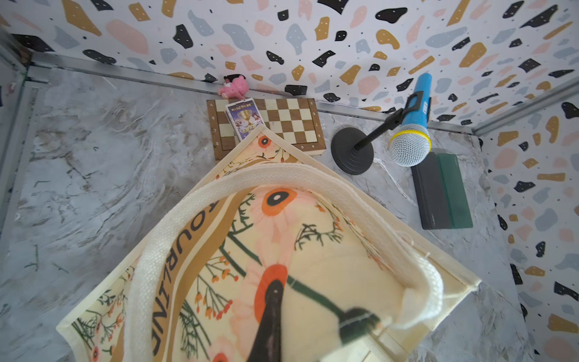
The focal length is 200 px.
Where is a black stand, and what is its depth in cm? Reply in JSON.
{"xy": [352, 150], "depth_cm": 49.0}
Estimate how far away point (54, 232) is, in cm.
31.1
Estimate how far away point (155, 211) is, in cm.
35.6
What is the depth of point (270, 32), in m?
0.361
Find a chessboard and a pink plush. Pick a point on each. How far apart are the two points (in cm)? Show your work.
Chessboard: at (290, 116), depth: about 44.0 cm
Pink plush: at (234, 89), depth: about 42.7 cm
Offset in the image plane: about 12.8 cm
Depth offset = 44.0 - 42.7 = 1.3 cm
Straight-line distance = sqrt(offset in the image plane^2 + depth offset^2) = sqrt(12.8^2 + 1.3^2) = 12.9 cm
